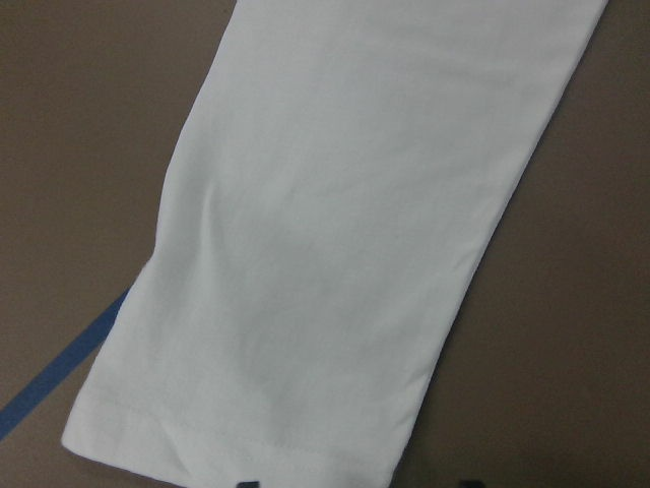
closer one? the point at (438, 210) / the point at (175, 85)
Going with the point at (438, 210).

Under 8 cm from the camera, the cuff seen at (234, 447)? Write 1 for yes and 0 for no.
0

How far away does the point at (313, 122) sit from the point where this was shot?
That's 21.8 cm.

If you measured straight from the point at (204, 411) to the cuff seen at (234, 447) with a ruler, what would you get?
It's about 1.8 cm.

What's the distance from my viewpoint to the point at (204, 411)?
18.4 cm or so.

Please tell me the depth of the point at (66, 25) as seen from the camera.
Close to 25.2 cm.

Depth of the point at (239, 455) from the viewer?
It's about 17.8 cm away.

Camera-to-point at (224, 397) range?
The point at (224, 397) sits about 18.5 cm away.

